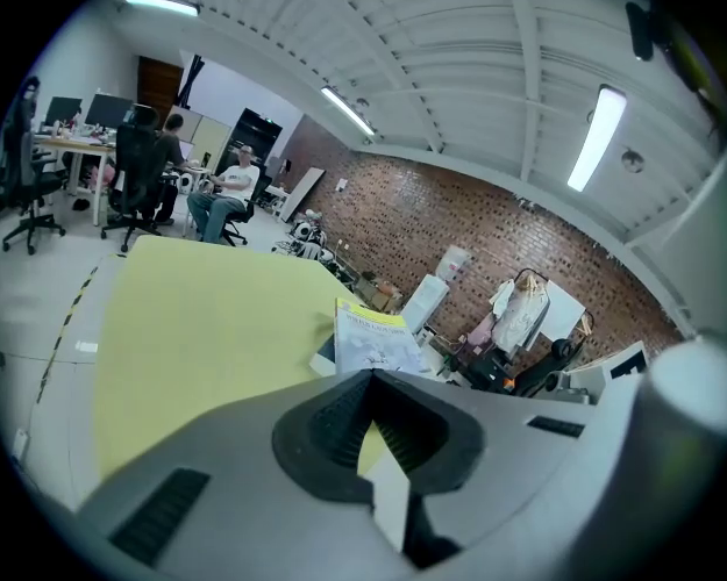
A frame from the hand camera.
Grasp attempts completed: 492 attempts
I want to know how far the top book @ (371, 337) is from the camera. A rough figure will do.
=> ~1 foot
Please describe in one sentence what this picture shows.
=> A wide-angle view from a gripper shows a table with a book at its edge, in a large workshop or office where two people are seated on chairs in the background.
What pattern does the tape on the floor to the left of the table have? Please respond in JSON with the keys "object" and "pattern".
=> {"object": "floor tape", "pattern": "diagonal black and yellow stripes"}
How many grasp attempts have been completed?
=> 492 attempts
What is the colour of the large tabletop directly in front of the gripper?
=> Pale yellow
So how far is the top book @ (371, 337) from the spot at pixel (444, 200)? A rough figure will do.
=> ~9 feet
